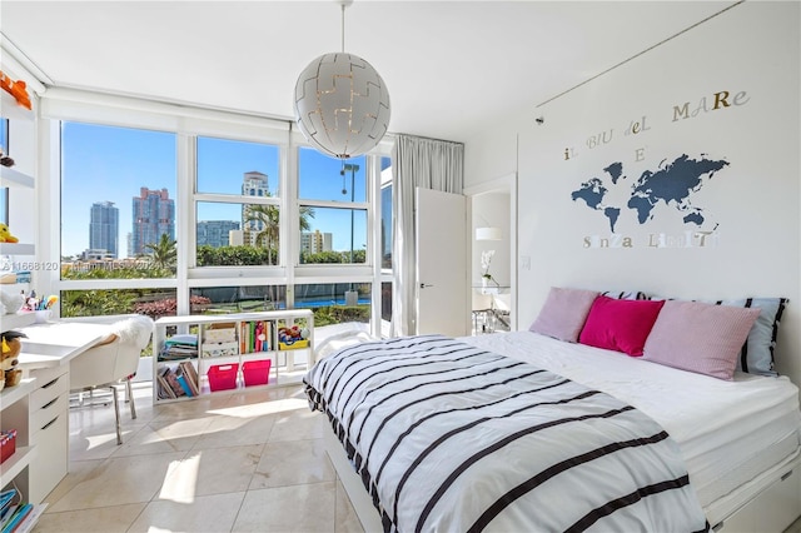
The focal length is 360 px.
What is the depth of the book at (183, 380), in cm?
314.0
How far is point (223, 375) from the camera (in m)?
3.34
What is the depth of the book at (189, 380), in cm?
317.6
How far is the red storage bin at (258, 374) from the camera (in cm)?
344.7
